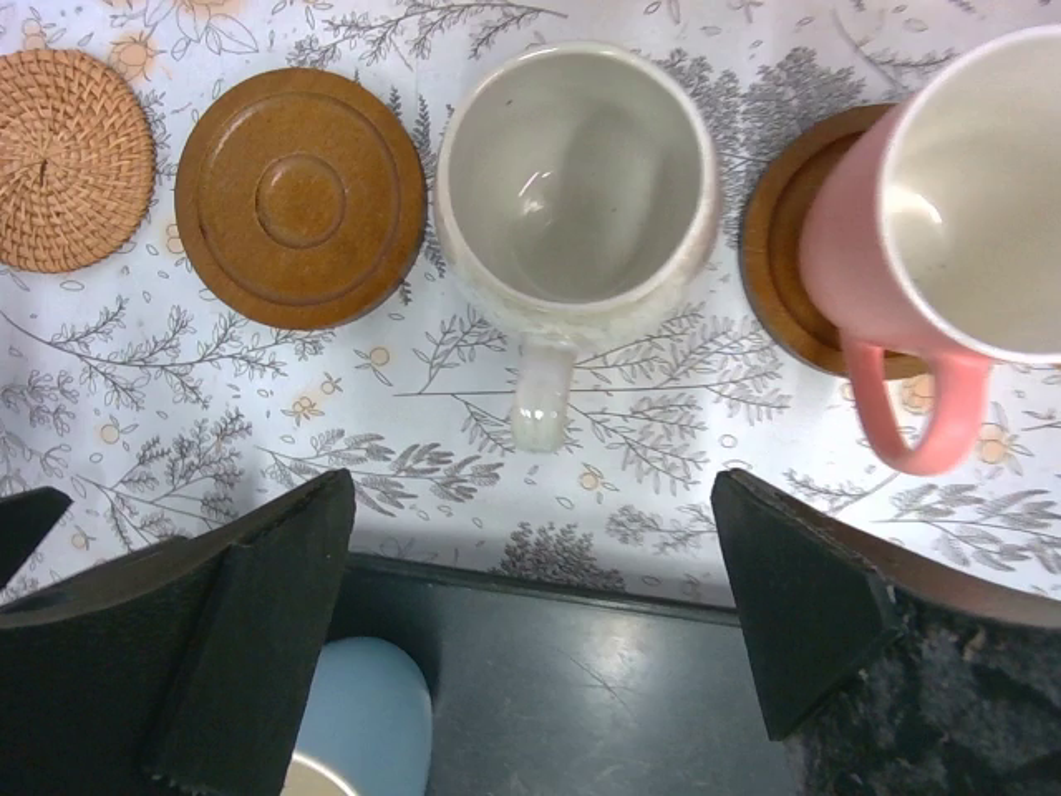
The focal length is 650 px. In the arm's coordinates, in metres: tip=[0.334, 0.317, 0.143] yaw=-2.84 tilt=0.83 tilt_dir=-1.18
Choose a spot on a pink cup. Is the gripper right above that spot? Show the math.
Pink cup: pixel (970, 216)
Where the gripper would land: (551, 456)
Offset right in the picture ≈ 0.151 m
Offset up in the picture ≈ 0.084 m
Picture right, in the arm's axes = (cos(yaw), sin(yaw)) = (cos(-2.84), sin(-2.84)) = (-0.955, -0.297)
Picture up, in the arm's axes = (-sin(yaw), cos(yaw)) = (0.297, -0.955)
Move = offset right * picture right + offset up * picture up = 0.151 * (-0.955, -0.297) + 0.084 * (0.297, -0.955) = (-0.119, -0.125) m
Goal = tip + move = (0.334, 0.317) + (-0.119, -0.125) = (0.215, 0.192) m
Distance to move = sqrt((-0.119)^2 + (-0.125)^2) = 0.173 m
Lined up (within 0.02 m)? 0.173 >= 0.02, so no
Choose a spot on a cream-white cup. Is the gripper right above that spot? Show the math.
Cream-white cup: pixel (577, 174)
Where the gripper would land: (551, 456)
Offset right in the picture ≈ 0.006 m
Offset up in the picture ≈ 0.105 m
Picture right, in the arm's axes = (cos(yaw), sin(yaw)) = (cos(-2.84), sin(-2.84)) = (-0.955, -0.297)
Picture up, in the arm's axes = (-sin(yaw), cos(yaw)) = (0.297, -0.955)
Move = offset right * picture right + offset up * picture up = 0.006 * (-0.955, -0.297) + 0.105 * (0.297, -0.955) = (0.025, -0.102) m
Goal = tip + move = (0.334, 0.317) + (0.025, -0.102) = (0.359, 0.215) m
Distance to move = sqrt(0.025^2 + (-0.102)^2) = 0.105 m
Lined up (within 0.02 m)? 0.105 >= 0.02, so no
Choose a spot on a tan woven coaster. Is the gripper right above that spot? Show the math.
Tan woven coaster: pixel (67, 158)
Where the gripper would land: (551, 456)
Offset right in the picture ≈ -0.220 m
Offset up in the picture ≈ 0.122 m
Picture right, in the arm's axes = (cos(yaw), sin(yaw)) = (cos(-2.84), sin(-2.84)) = (-0.955, -0.297)
Picture up, in the arm's axes = (-sin(yaw), cos(yaw)) = (0.297, -0.955)
Move = offset right * picture right + offset up * picture up = -0.220 * (-0.955, -0.297) + 0.122 * (0.297, -0.955) = (0.246, -0.051) m
Goal = tip + move = (0.334, 0.317) + (0.246, -0.051) = (0.580, 0.266) m
Distance to move = sqrt(0.246^2 + (-0.051)^2) = 0.251 m
Lined up (within 0.02 m)? 0.251 >= 0.02, so no
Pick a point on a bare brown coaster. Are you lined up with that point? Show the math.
Bare brown coaster: pixel (299, 196)
Where the gripper would land: (551, 456)
Offset right in the picture ≈ -0.114 m
Offset up in the picture ≈ 0.102 m
Picture right, in the arm's axes = (cos(yaw), sin(yaw)) = (cos(-2.84), sin(-2.84)) = (-0.955, -0.297)
Picture up, in the arm's axes = (-sin(yaw), cos(yaw)) = (0.297, -0.955)
Move = offset right * picture right + offset up * picture up = -0.114 * (-0.955, -0.297) + 0.102 * (0.297, -0.955) = (0.139, -0.064) m
Goal = tip + move = (0.334, 0.317) + (0.139, -0.064) = (0.473, 0.253) m
Distance to move = sqrt(0.139^2 + (-0.064)^2) = 0.153 m
Lined up (within 0.02 m)? 0.153 >= 0.02, so no
